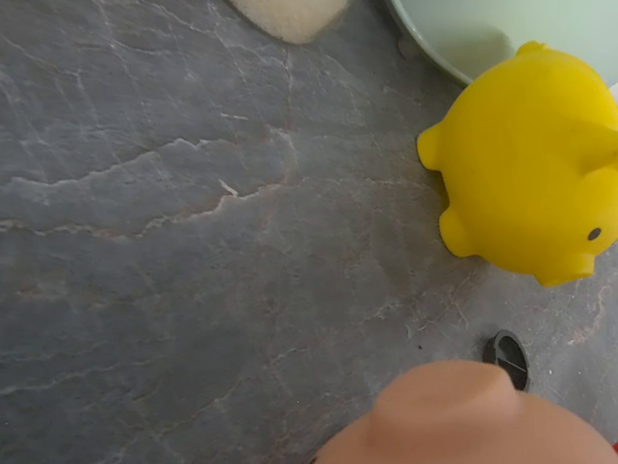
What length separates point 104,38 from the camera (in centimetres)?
18.7

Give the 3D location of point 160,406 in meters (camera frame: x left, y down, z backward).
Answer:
(0.039, 0.046, -0.151)

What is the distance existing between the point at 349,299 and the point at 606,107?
152 millimetres

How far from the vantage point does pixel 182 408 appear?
154 millimetres

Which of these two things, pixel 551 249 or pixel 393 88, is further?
pixel 393 88

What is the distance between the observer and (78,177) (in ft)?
0.538

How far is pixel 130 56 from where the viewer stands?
190 millimetres

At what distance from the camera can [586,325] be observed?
34.9cm

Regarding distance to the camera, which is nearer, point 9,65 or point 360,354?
point 9,65

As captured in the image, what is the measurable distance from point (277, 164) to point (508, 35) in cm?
16.5

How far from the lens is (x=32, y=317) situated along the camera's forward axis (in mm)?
143

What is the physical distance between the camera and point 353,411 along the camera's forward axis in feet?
0.612

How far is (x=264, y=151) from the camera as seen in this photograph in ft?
0.686

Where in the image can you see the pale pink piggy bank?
(439, 434)

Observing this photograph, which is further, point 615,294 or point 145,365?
point 615,294

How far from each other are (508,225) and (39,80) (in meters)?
0.185

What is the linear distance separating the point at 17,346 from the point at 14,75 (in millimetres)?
71

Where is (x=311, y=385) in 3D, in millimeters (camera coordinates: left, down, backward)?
(-2, 52, -181)
